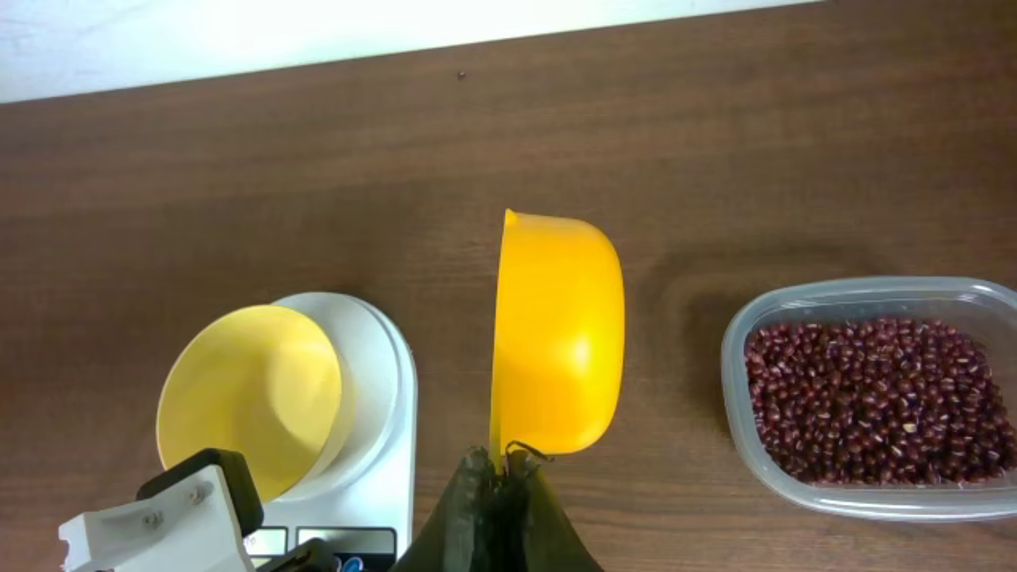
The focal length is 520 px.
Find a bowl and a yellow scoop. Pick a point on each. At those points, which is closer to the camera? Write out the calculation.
Bowl: pixel (251, 390), depth ≈ 35.2 cm
Yellow scoop: pixel (560, 315), depth ≈ 10.0 cm
Compare the depths: 10.0 < 35.2
Closer: yellow scoop
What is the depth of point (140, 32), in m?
0.48
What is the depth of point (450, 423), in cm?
36.4
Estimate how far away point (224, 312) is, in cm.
42.8
